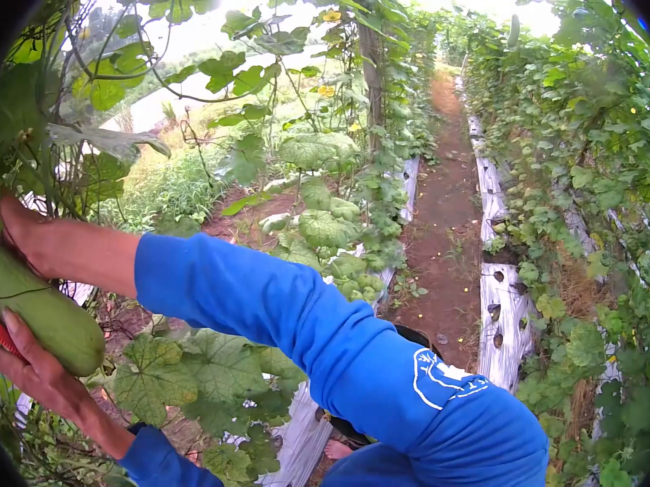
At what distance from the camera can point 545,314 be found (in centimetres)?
118.1

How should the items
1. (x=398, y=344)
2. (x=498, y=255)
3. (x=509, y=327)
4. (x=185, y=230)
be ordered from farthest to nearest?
(x=498, y=255) → (x=509, y=327) → (x=185, y=230) → (x=398, y=344)

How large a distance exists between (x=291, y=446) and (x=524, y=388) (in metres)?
1.276

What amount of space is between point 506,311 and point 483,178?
1.806 meters

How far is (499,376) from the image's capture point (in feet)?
3.613

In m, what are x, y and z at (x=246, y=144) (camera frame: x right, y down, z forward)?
(-0.222, -0.281, 0.643)

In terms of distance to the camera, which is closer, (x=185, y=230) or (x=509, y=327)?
(x=185, y=230)

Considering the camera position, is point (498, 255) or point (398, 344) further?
point (498, 255)

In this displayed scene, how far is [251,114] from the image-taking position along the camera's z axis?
0.612 metres

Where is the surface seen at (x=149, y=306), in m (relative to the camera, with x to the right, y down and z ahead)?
(-0.143, 0.049, 0.161)

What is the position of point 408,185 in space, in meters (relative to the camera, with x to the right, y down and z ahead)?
(0.870, -0.615, 2.462)

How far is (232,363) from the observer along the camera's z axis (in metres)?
0.382

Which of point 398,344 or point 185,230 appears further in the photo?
point 185,230

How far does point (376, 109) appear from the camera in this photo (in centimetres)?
127.8

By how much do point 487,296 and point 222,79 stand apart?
198.9 centimetres

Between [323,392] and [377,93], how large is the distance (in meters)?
1.449

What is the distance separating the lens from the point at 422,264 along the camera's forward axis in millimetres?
1855

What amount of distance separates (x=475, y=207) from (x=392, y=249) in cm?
132.1

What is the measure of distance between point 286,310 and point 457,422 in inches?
6.16

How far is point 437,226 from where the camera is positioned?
2.155m

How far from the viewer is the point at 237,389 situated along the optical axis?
0.355 m

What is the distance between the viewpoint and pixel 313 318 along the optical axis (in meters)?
0.192

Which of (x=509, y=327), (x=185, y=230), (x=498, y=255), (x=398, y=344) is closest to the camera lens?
(x=398, y=344)
